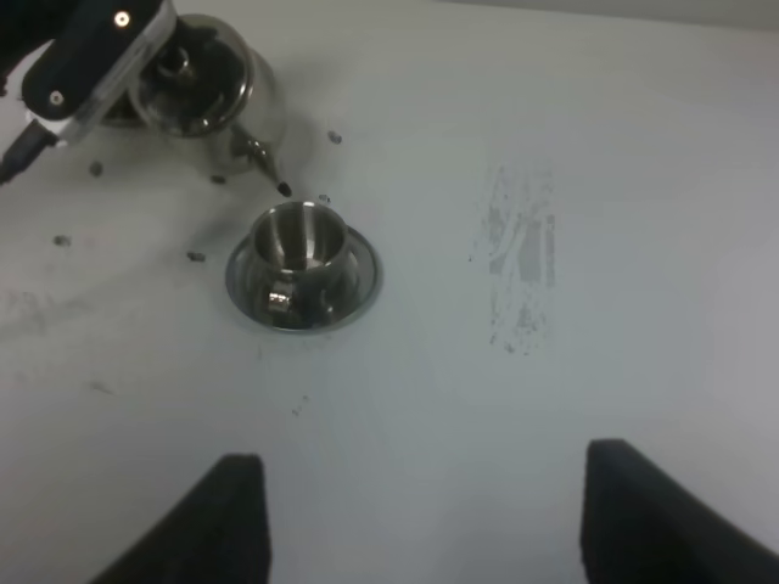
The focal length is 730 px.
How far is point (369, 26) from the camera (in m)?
0.665
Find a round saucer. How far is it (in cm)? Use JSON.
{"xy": [354, 288], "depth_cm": 45.2}
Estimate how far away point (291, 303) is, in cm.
42.9
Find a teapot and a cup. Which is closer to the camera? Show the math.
Teapot: pixel (205, 95), depth ≈ 38.5 cm
Cup: pixel (300, 237), depth ≈ 45.5 cm
Comparison: 38.5 < 45.5
Closer to the camera: teapot
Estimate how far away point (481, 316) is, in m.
0.455
